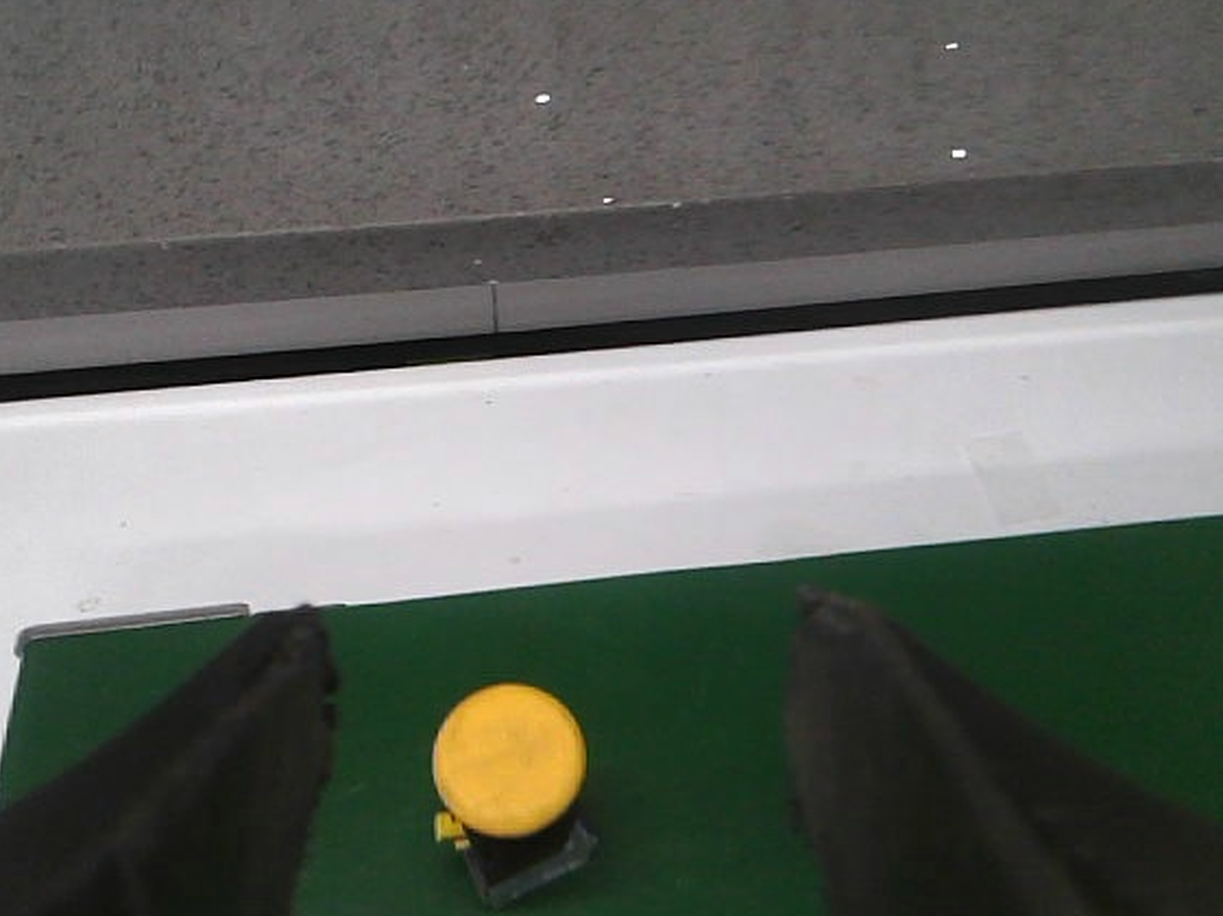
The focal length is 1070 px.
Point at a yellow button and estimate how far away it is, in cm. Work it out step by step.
Position in the image: (511, 749)
Endpoints: (455, 815), (564, 705)
Size in the image = sqrt((564 - 455)^2 + (815 - 705)^2) = 155 px
True size ≈ 4.1 cm
Distance from the camera = focal length * true size / size in the image = 1070 * 4.1 / 155 = 28.3 cm
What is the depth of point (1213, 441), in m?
0.515
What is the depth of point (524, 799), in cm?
28.3
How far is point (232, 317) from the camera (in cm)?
50.4
